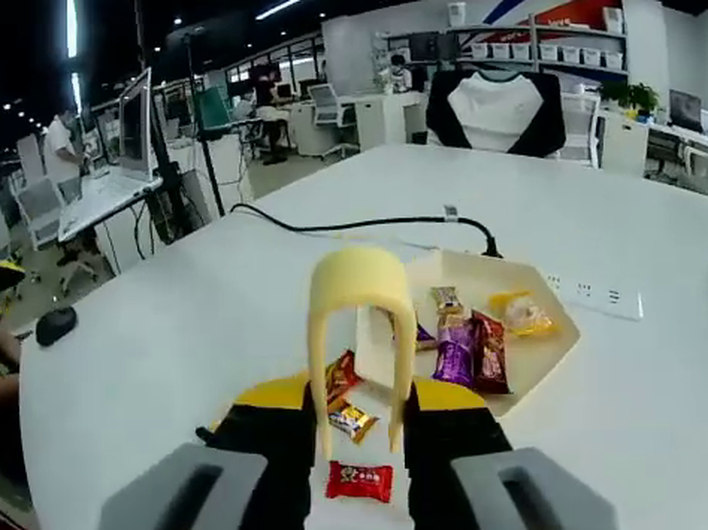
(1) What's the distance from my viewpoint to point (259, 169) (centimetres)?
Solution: Roughly 396.4 centimetres.
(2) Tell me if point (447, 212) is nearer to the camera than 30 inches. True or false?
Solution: True.
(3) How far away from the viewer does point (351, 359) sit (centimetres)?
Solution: Roughly 27.3 centimetres.
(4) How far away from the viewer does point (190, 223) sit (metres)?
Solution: Roughly 0.796 metres.
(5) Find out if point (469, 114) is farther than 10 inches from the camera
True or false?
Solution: True.
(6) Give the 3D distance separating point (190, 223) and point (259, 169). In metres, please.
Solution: Roughly 3.474 metres.
